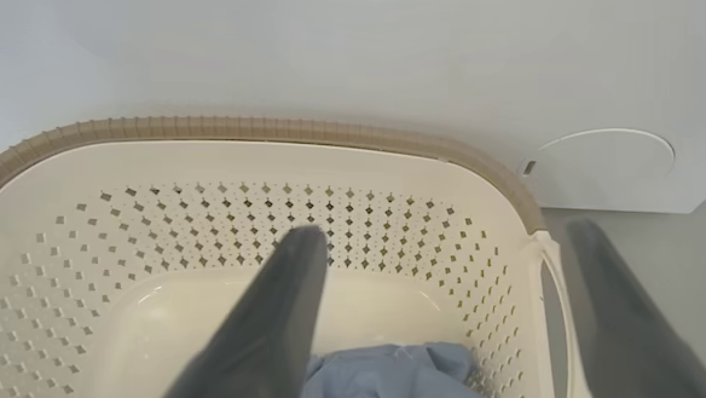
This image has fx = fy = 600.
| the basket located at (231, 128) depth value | 0.34m |
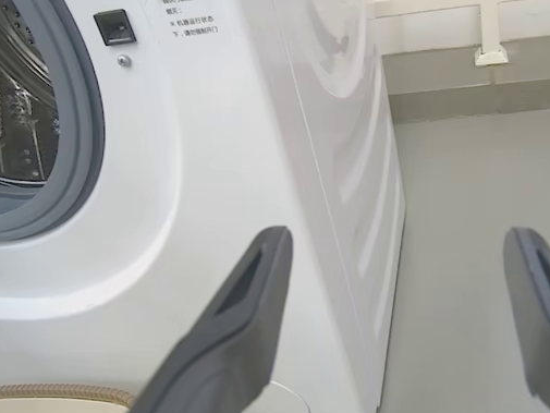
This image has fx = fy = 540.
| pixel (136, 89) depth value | 0.39m |
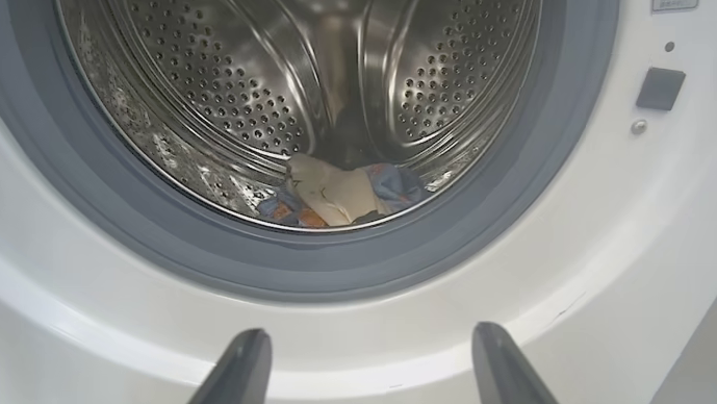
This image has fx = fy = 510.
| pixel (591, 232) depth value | 0.33m |
